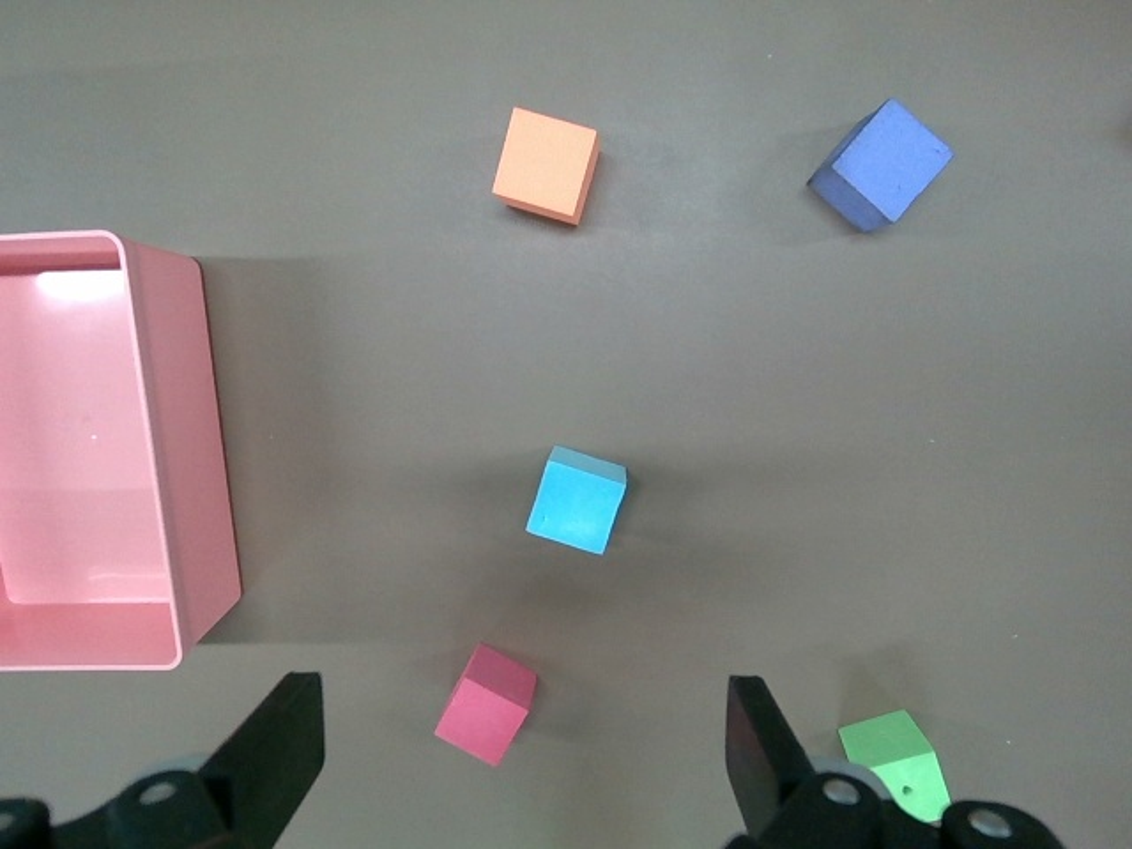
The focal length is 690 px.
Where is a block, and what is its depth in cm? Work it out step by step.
Pixel: (890, 154)
Edge pixels: (846, 136), (915, 199)
Size in the image = √((915 − 846)² + (199 − 136)²) = 93 px
True size ≈ 6.4 cm
Depth = focal length × true size / size in the image = 690 × 6.4 / 93 = 47.5 cm
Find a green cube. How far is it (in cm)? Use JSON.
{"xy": [887, 743], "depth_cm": 55.8}
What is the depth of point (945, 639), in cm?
57.4
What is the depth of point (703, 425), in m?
0.56
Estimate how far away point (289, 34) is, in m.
0.53
